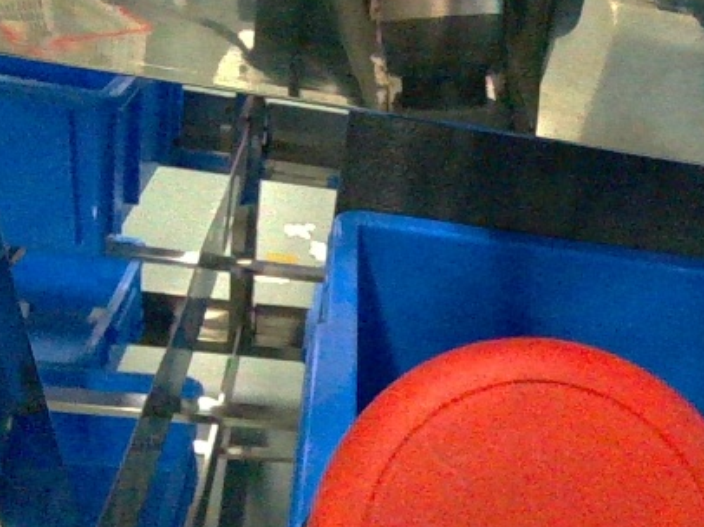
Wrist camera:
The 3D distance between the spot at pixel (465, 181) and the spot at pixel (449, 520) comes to forty centimetres.
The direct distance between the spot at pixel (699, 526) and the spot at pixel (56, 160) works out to sixty-five centimetres.
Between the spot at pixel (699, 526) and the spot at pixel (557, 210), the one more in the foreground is the spot at pixel (699, 526).
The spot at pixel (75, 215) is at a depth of sixty-seven centimetres.
